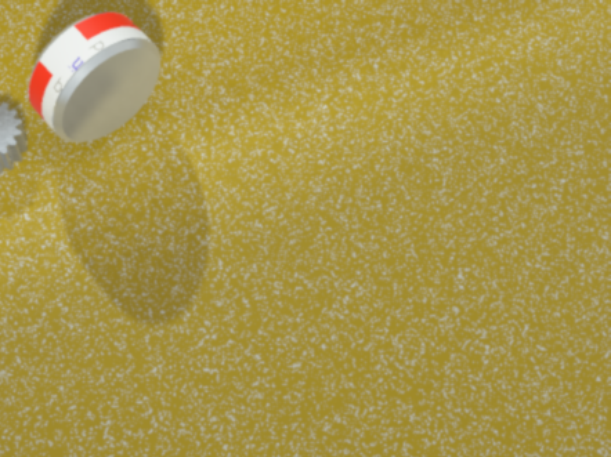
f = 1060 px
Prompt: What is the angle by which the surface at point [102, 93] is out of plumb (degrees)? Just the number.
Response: 0

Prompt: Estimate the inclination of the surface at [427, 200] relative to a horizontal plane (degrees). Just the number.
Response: 0

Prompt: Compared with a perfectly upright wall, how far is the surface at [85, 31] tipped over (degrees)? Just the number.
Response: 87

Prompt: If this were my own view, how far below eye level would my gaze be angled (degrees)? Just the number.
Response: 63

